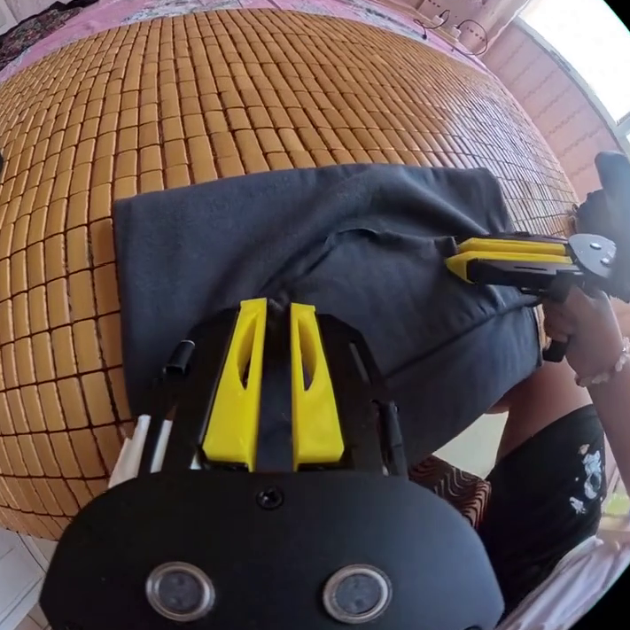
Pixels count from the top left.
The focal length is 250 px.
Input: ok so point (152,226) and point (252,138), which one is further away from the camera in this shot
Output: point (252,138)
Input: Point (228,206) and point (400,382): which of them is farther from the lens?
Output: point (400,382)
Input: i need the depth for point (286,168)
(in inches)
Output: 8.3
